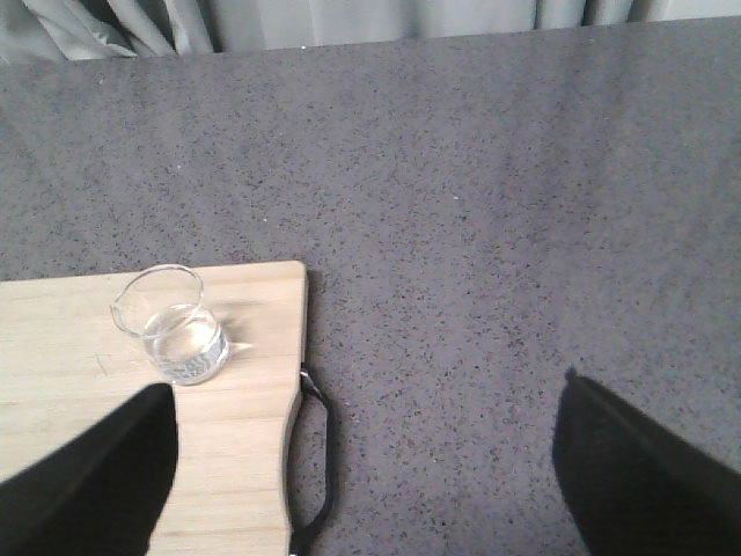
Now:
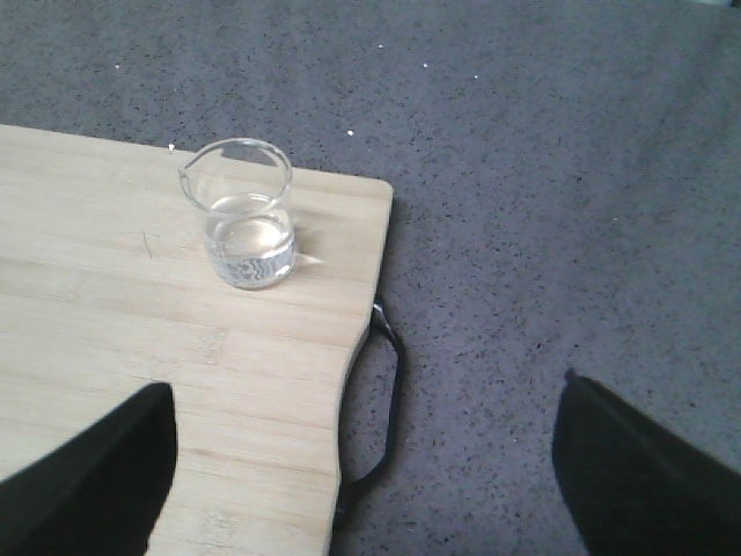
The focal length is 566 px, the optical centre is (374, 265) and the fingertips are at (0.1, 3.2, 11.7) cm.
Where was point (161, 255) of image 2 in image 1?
[115, 371]
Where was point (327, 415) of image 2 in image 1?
[272, 478]
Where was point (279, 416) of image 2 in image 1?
[233, 488]
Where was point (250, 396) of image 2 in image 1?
[206, 477]
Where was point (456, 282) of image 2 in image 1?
[372, 334]
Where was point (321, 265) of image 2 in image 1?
[251, 349]
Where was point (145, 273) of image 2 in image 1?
[103, 391]
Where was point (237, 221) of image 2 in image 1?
[168, 335]
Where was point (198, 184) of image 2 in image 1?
[127, 315]
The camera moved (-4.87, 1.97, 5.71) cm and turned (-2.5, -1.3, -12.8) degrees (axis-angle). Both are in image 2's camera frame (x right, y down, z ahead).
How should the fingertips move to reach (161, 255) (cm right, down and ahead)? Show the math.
Same point in image 1: (115, 371)
Lens distortion: small
With the camera's turn undone = (115, 371) rotated by (2.5, 1.3, 12.8) degrees = (118, 287)
Disparity in x = 118 - 161 = -43 px
Pixels from centre = 118 - 374 = -256 px
Depth = (focal length * move right - pixels from centre * move ahead) / disparity = (566 * (-4.87) - (-256) * 5.71) / (-43) = (-2756.42 - (-1461.76)) / (-43) = -1294.66 / (-43) = 30.1 cm
Right of the camera = (x - centre x) * depth / focal length = (161 - 374) * 30.1 / 566 = -11.3 cm
Down from the camera = (y - centre y) * depth / focal length = (255 - 265) * 30.1 / 566 = -0.5 cm
From the fingertips = (right, down, depth) - fingertips = (-11.3, -0.5, 30.1) - (0.1, 3.2, 11.7) = (-11.4, -3.7, 18.4) cm
Would closing now pinch that exact spot? no
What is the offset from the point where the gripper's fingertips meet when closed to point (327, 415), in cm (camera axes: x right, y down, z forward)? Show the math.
Same point in image 1: (272, 478)
Lens distortion: small
With the camera's turn undone = (272, 478) rotated by (2.5, 1.3, 12.8) degrees = (245, 424)
Disparity in x = 245 - 327 = -82 px
Pixels from centre = 245 - 374 = -129 px
Depth = (focal length * move right - pixels from centre * move ahead) / disparity = (566 * (-4.87) - (-129) * 5.71) / (-82) = (-2756.42 - (-736.59)) / (-82) = -2019.83 / (-82) = 24.6 cm
Right of the camera = (x - centre x) * depth / focal length = (327 - 374) * 24.6 / 566 = -2.0 cm
Down from the camera = (y - centre y) * depth / focal length = (415 - 265) * 24.6 / 566 = 6.5 cm
From the fingertips = (right, down, depth) - fingertips = (-2.0, 6.5, 24.6) - (0.1, 3.2, 11.7) = (-2.1, 3.3, 12.9) cm
Would closing now pinch that exact spot? no
